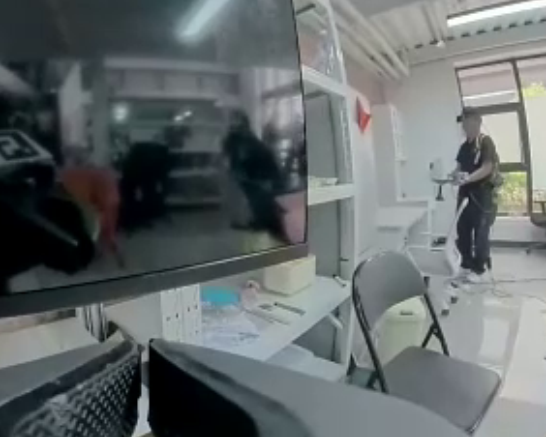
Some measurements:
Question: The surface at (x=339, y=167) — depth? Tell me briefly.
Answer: The distance between the lens and the surface at (x=339, y=167) is 1.550 m.

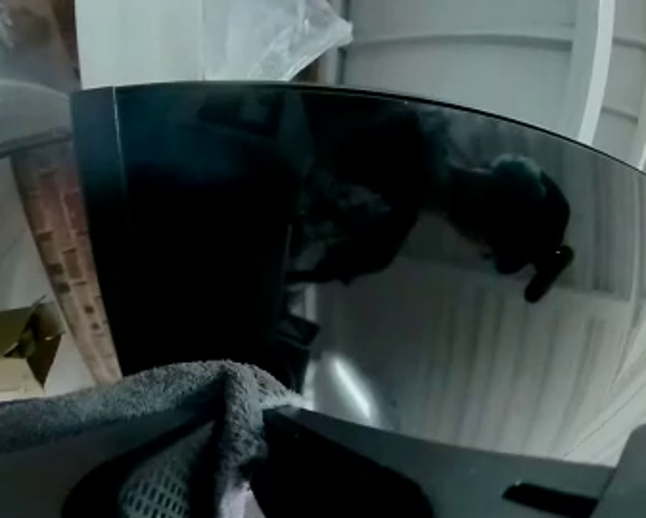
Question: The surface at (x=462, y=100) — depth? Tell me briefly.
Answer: The distance between the lens and the surface at (x=462, y=100) is 0.431 m.

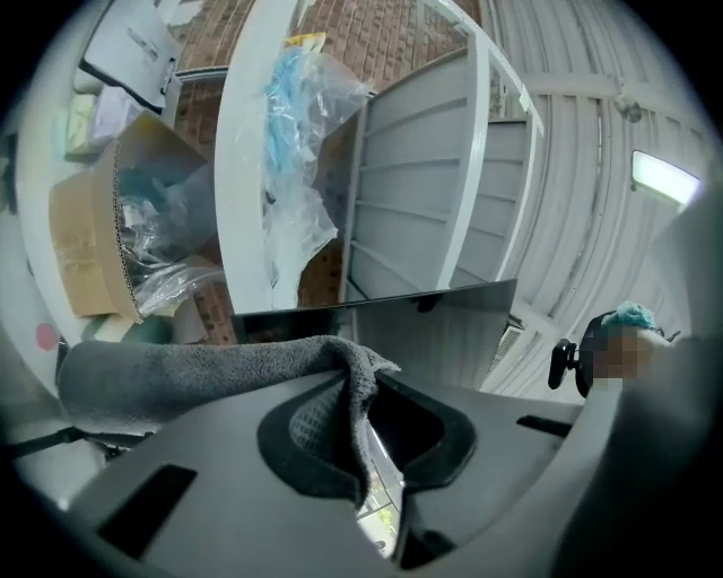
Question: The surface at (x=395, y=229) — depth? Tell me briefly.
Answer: The distance between the lens and the surface at (x=395, y=229) is 0.581 m.

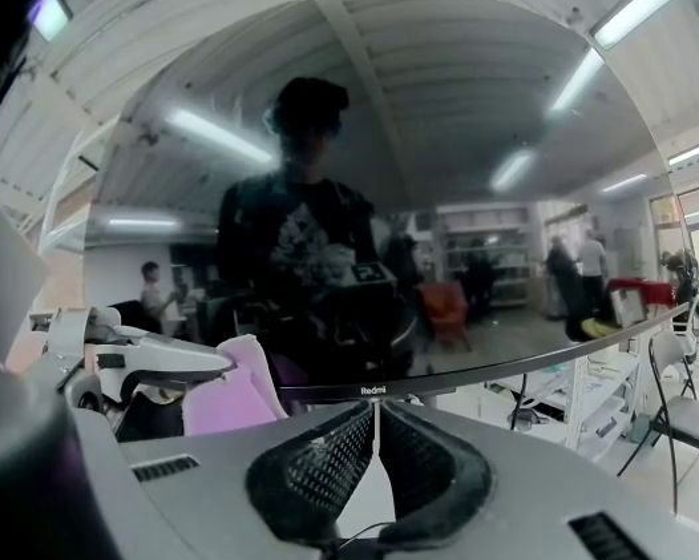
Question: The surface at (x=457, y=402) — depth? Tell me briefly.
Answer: The distance between the lens and the surface at (x=457, y=402) is 0.791 m.

